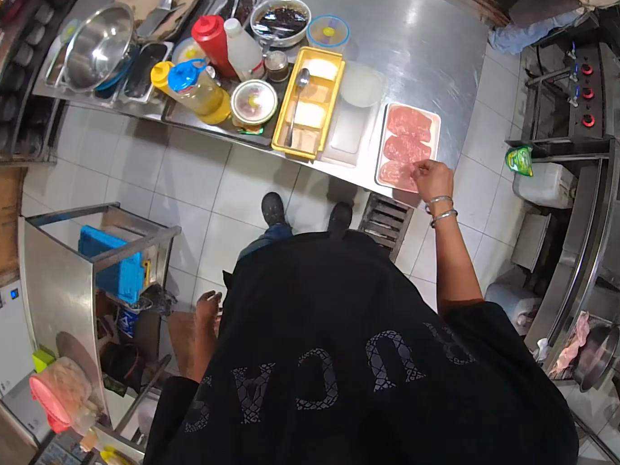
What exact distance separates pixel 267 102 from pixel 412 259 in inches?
46.56

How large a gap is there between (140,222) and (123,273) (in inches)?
15.27

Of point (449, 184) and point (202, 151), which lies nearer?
point (449, 184)

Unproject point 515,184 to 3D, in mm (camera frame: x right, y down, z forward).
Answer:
(1242, -298, 1332)

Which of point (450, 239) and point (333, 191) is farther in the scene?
point (333, 191)

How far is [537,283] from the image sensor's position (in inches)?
49.96

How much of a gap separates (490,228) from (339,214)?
94.8 centimetres

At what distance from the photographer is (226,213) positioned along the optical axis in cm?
140.6

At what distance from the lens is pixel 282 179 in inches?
54.72

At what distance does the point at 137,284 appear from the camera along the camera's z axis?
1.092 metres

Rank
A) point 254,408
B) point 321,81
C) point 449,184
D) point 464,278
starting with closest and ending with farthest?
1. point 254,408
2. point 464,278
3. point 449,184
4. point 321,81

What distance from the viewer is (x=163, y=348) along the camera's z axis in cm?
155.4

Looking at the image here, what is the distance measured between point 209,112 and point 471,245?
61.21 inches

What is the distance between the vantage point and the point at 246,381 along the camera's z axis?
9.23 inches

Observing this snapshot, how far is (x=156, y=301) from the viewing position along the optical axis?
1.326m

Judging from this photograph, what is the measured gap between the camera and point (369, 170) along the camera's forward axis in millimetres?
649

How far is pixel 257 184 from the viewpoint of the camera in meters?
1.388

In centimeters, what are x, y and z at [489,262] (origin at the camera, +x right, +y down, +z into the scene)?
(110.8, 18.5, 146.1)

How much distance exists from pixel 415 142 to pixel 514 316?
122.2 cm

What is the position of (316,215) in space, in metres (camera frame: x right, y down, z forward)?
(0.035, -0.090, 1.448)

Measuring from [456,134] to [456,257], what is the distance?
37.6 cm

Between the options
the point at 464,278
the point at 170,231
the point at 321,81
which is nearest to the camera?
the point at 464,278

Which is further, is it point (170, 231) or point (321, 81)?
point (170, 231)
